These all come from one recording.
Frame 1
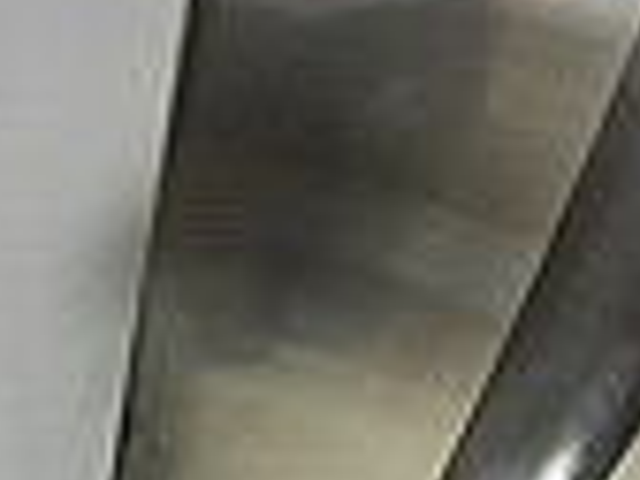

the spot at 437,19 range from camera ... 117 mm.
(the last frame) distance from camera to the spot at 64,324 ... 105 mm.
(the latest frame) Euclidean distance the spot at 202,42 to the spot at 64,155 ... 40 mm.
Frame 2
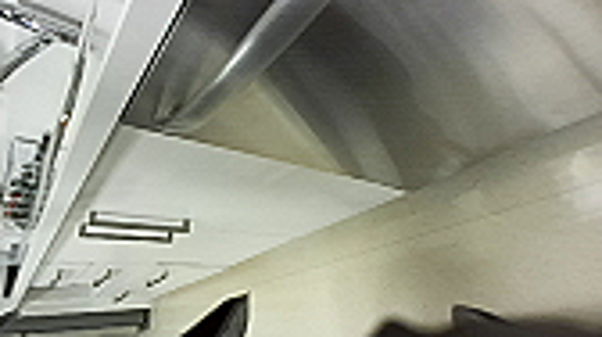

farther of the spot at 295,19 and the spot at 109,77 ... The spot at 109,77.
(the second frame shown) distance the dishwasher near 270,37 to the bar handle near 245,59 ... 30 mm.
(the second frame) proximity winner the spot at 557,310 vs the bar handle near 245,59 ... The bar handle near 245,59.
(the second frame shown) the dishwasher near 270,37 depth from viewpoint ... 246 mm.
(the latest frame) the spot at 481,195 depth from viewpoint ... 822 mm.
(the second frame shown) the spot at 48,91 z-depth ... 1210 mm.
